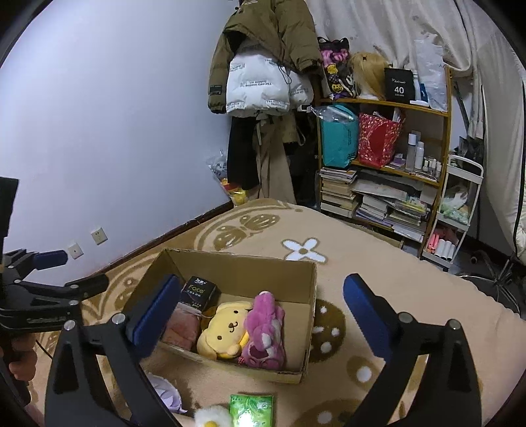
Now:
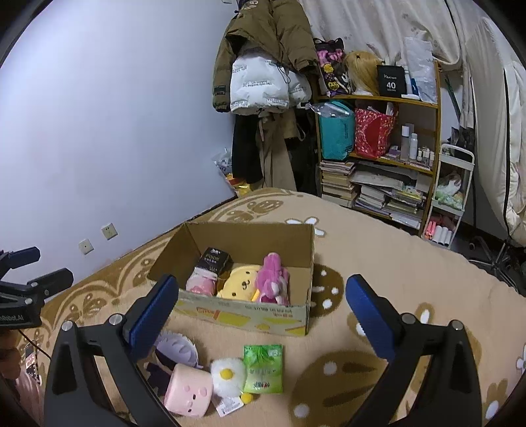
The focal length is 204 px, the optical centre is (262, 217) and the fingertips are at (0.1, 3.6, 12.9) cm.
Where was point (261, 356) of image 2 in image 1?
[249, 408]
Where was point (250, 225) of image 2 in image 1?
[240, 257]
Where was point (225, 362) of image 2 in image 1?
[210, 412]
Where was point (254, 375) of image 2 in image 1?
out of view
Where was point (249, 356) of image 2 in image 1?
[236, 407]
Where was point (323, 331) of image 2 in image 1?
[320, 379]
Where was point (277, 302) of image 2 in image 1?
[268, 355]
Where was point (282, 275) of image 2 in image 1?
[276, 316]
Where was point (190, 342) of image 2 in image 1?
[172, 385]
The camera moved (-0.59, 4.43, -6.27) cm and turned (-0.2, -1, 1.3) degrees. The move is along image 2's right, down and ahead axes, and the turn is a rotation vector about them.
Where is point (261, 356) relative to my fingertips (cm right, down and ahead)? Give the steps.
Match in image 1: (249, 408)
Lens distortion: too large to triangulate
Depth by eye: about 22.9 cm
Right of the camera: about -0.1 cm
Down from the camera: about 18.7 cm
From the fingertips = (right, down, depth) - fingertips = (-0.1, 18.7, 22.9) - (0.1, 3.6, 12.9) = (-0.2, 15.1, 10.0) cm
Between the fingers? no
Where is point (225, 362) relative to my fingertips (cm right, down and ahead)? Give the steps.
Match in image 1: (210, 412)
Lens distortion: too large to triangulate
Depth by eye: about 21.5 cm
Right of the camera: about -4.8 cm
Down from the camera: about 18.9 cm
From the fingertips = (right, down, depth) - fingertips = (-4.8, 18.9, 21.5) - (0.1, 3.6, 12.9) = (-4.9, 15.3, 8.6) cm
Between the fingers? no
